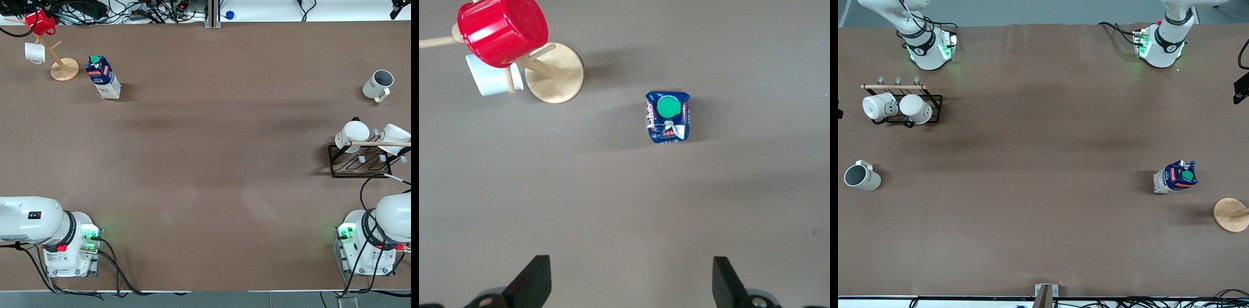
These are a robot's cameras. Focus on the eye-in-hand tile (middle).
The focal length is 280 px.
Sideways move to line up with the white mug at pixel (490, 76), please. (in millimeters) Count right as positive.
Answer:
-232
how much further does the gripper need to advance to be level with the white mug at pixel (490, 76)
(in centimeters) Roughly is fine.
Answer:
27
